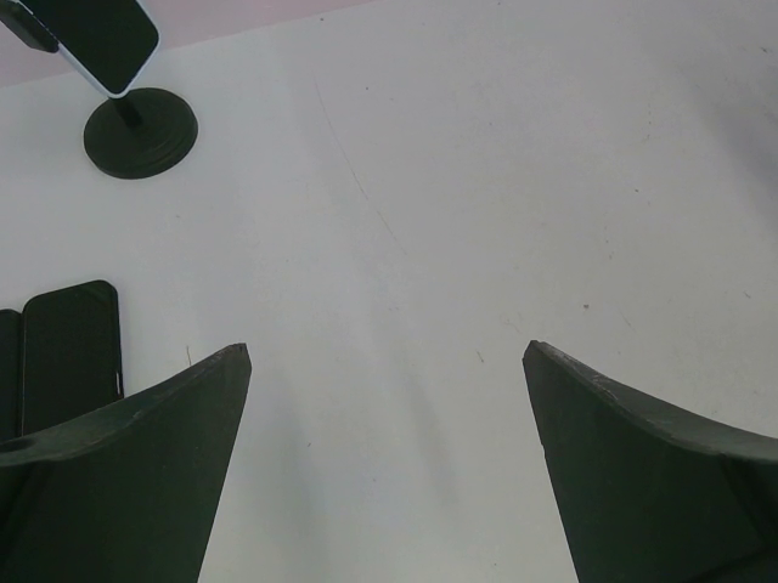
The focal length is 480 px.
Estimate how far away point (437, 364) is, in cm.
38.7
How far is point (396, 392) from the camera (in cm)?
37.8
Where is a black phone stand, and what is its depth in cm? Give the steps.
Location: (139, 134)
Edges: (89, 155), (192, 112)
Apparent span = √((192 - 89)² + (155 - 112)²) = 112 px
Physical span ≈ 11.0 cm
Depth = focal length · physical span / apparent span = 480 · 11.0 / 112 = 47.1 cm
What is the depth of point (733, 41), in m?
0.547
